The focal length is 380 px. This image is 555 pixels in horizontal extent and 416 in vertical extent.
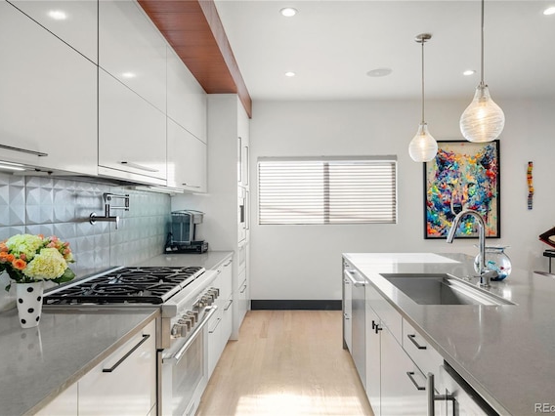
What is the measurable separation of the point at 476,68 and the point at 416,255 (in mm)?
1994

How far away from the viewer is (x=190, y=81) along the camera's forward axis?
3154 mm

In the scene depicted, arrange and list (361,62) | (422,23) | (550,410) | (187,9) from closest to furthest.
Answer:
(550,410) < (187,9) < (422,23) < (361,62)

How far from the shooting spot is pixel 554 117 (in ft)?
15.4

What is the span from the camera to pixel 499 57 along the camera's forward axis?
134 inches

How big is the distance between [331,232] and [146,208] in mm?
2469

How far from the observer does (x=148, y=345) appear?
59.8 inches

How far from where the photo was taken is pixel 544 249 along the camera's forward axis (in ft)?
15.5

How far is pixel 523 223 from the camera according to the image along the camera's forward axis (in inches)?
185

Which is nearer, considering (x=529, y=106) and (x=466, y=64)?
(x=466, y=64)

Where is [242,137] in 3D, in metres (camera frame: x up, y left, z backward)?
(0.77, 0.38, -4.19)

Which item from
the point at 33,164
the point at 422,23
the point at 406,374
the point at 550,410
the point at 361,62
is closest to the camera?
the point at 550,410

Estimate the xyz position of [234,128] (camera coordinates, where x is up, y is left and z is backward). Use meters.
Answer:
(0.78, 0.43, -3.77)

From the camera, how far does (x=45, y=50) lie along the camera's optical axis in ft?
4.23

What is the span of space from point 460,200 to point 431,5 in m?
2.79

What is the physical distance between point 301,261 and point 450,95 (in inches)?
106

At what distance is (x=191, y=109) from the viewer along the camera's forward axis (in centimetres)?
320

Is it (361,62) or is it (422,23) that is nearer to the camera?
(422,23)

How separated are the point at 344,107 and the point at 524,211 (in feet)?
8.46

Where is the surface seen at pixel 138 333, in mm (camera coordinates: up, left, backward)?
(-463, 513, -1423)

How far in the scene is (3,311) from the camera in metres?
1.50

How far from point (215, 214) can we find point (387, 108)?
101 inches

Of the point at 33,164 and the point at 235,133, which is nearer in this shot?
the point at 33,164
